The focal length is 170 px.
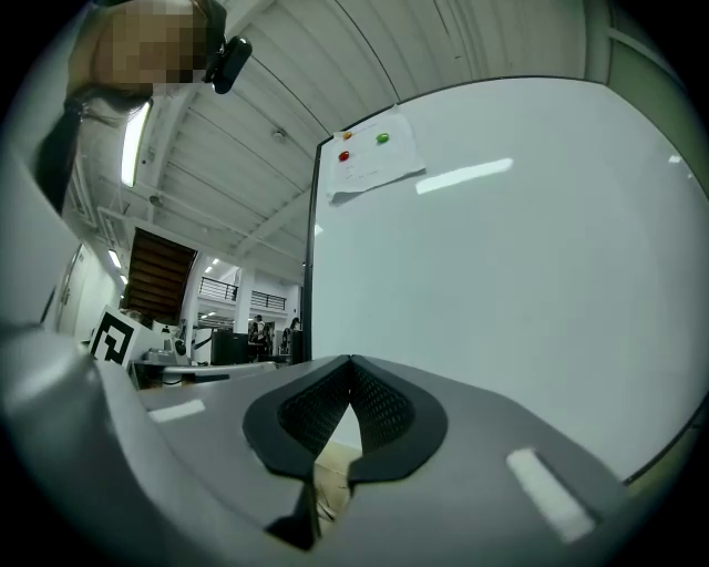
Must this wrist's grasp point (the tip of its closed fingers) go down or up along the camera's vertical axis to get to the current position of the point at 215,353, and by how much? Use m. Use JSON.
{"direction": "down", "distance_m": 1.012}

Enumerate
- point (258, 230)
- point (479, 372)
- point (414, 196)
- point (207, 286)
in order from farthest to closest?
point (207, 286) → point (258, 230) → point (414, 196) → point (479, 372)

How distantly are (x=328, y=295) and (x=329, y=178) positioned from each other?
0.886ft

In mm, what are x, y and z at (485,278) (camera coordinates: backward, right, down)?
(-160, 146, -2)

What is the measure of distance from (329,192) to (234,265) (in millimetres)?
3242

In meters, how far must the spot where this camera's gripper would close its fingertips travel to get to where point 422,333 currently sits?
0.11

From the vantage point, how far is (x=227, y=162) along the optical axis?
1.31 m

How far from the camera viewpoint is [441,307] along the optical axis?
0.582ft

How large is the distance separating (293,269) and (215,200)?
7.147 ft

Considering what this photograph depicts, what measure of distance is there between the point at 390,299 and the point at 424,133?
33.1 cm

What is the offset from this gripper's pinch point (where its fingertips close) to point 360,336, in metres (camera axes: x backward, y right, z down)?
(-0.110, 0.014, 0.022)

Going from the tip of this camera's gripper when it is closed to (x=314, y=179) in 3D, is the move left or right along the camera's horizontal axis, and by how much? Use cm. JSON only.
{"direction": "left", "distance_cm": 9.9}

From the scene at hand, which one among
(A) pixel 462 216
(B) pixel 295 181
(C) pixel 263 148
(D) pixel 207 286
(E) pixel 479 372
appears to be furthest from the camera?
(D) pixel 207 286

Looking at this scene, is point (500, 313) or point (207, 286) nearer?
point (500, 313)

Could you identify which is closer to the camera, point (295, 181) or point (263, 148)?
point (263, 148)

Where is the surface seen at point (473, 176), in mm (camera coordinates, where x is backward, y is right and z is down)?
(-191, 173, -151)

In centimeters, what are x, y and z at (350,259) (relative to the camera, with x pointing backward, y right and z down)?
(-25.8, -0.7, -3.2)

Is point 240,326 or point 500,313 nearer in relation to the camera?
point 500,313

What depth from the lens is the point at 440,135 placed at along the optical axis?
9.23 inches

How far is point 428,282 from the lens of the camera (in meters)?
0.19

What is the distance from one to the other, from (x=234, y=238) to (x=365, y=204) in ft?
10.44

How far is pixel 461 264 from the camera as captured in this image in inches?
6.99

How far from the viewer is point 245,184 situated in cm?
163.6

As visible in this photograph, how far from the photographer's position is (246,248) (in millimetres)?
2566

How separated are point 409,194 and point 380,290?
0.513 ft

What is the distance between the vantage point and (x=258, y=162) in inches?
55.73

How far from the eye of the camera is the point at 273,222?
218.0 cm
